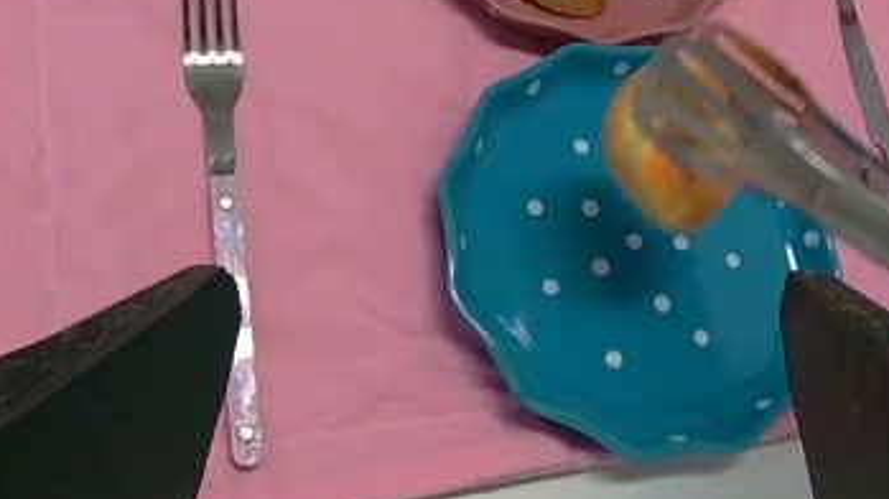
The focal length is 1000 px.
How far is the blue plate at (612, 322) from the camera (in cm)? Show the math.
Physical size ≈ 19.0 cm
Edge pixels: (478, 105), (771, 424)
Size in the image = √((771 - 478)² + (424 - 105)²) = 433 px
Depth = focal length · physical size / size in the image = 1000 · 19.0 / 433 = 43.9 cm
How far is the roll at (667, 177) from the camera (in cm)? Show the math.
Physical size ≈ 5.6 cm
Edge pixels: (610, 110), (705, 223)
Size in the image = √((705 - 610)² + (223 - 110)²) = 148 px
Depth = focal length · physical size / size in the image = 1000 · 5.6 / 148 = 37.8 cm
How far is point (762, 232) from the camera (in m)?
0.49
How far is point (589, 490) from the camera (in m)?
0.42
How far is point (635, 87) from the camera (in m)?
0.37
